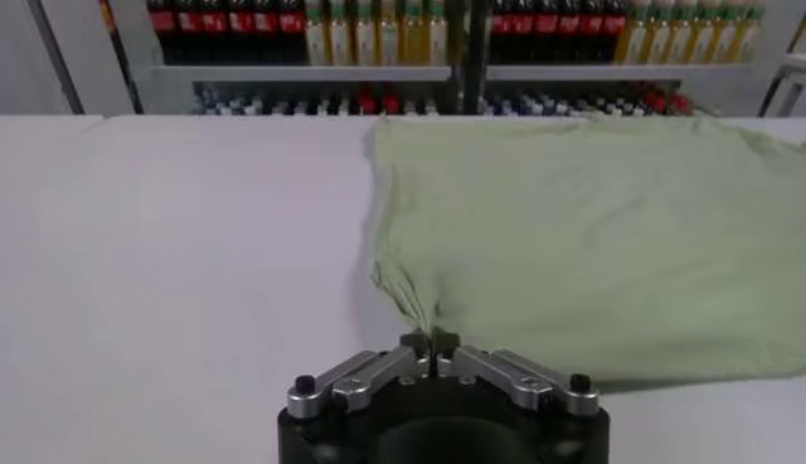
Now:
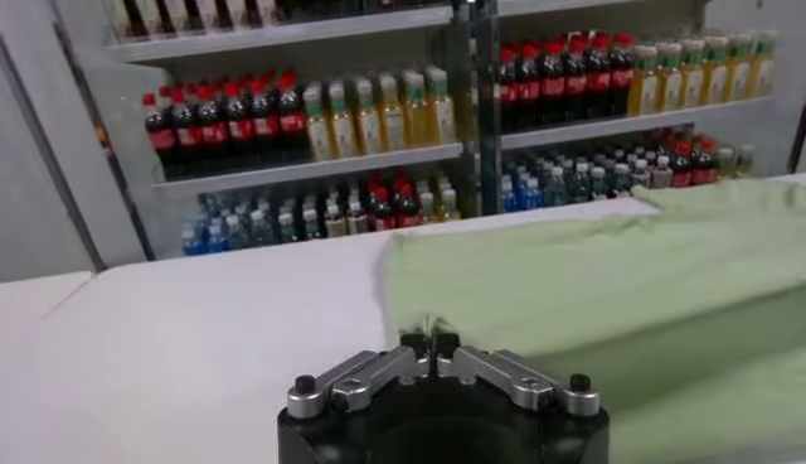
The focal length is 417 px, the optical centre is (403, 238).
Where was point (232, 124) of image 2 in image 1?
[232, 15]
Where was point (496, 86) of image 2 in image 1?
[489, 14]
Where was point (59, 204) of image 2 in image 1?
[54, 79]
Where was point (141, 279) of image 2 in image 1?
[146, 125]
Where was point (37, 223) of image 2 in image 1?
[31, 95]
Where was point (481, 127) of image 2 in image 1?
[471, 55]
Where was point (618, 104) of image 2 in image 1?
[606, 50]
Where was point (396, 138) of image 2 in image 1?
[389, 53]
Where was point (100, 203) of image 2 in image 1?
[95, 84]
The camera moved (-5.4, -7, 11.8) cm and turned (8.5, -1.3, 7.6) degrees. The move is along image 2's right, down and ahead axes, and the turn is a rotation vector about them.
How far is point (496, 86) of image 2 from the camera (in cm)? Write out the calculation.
Same point in image 1: (489, 14)
Lens distortion: small
Without the rotation = (489, 14) rotated by (-8.5, 1.3, -7.6) degrees = (468, 78)
Disparity in x = 468 - 496 = -28 px
Pixels from centre = 468 - 403 = 65 px
Depth = (focal length * move right - pixels from centre * move ahead) / disparity = (417 * (-5.4) - 65 * 11.8) / (-28) = (-2251.8 - 767) / (-28) = -3018.8 / (-28) = 107.8 cm
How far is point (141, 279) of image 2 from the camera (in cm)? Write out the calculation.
Same point in image 1: (146, 125)
Lens distortion: small
Without the rotation = (146, 125) rotated by (-8.5, 1.3, -7.6) degrees = (156, 223)
Disparity in y = 223 - 279 = -56 px
Pixels from centre = 223 - 238 = -15 px
Depth = (focal length * move down - pixels from centre * move ahead) / disparity = (417 * (-7) - (-15) * 11.8) / (-56) = (-2919 - (-177)) / (-56) = -2742 / (-56) = 49.0 cm
